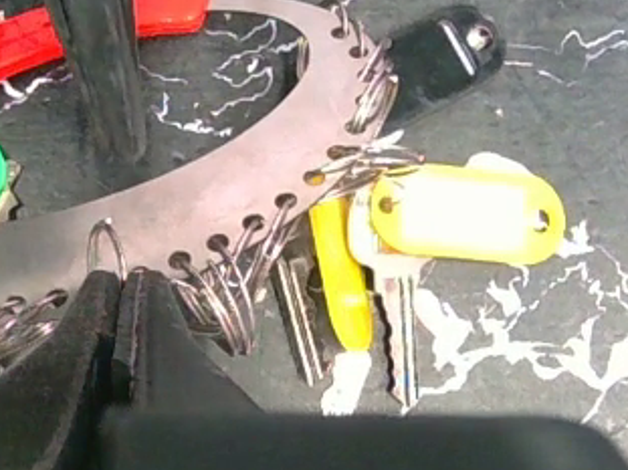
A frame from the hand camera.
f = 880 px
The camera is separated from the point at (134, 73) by 4.6 in.
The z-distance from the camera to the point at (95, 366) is 3.8 in.
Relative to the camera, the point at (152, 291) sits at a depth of 5.1 in.
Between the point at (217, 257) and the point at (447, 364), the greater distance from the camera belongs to the point at (447, 364).
